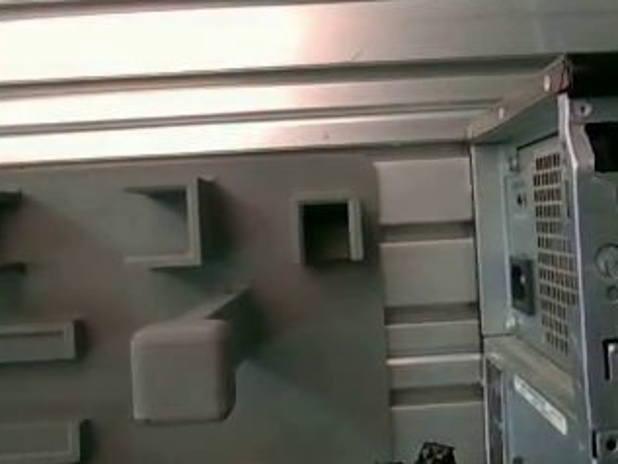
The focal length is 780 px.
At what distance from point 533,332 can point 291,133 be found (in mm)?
147

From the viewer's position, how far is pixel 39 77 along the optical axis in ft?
1.254

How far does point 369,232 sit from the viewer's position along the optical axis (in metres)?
0.372

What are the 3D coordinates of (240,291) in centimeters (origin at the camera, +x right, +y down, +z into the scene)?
(-3.1, 2.7, 35.9)

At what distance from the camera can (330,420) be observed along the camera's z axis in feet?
1.223

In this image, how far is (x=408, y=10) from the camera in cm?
37.4

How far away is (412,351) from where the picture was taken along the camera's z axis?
0.377 metres

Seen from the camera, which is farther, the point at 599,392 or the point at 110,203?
the point at 110,203

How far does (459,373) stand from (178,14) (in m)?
0.222

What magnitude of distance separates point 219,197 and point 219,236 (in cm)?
1.9

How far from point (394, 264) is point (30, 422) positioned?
0.616ft

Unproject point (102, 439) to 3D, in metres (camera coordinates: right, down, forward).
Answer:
(-0.097, 0.098, 0.375)

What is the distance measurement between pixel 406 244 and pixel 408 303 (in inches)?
1.12

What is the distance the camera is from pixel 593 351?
204 mm

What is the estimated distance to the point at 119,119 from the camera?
0.381 m

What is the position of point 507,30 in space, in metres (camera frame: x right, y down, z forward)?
(0.098, -0.100, 0.372)

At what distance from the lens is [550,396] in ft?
0.812

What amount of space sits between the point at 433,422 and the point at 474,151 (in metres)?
0.132

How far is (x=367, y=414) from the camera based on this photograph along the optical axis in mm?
373

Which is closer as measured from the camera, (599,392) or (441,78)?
(599,392)

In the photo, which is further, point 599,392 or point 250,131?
point 250,131
